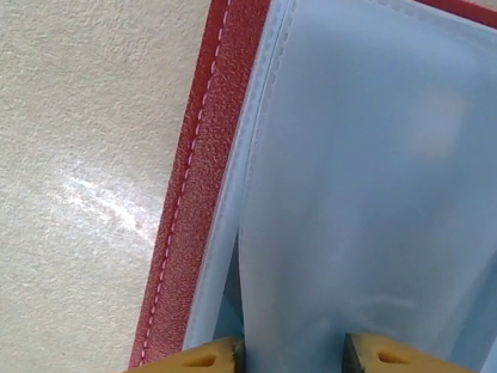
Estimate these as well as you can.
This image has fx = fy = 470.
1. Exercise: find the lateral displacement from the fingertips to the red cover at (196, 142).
20 millimetres to the left
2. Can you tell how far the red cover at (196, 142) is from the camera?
94 millimetres
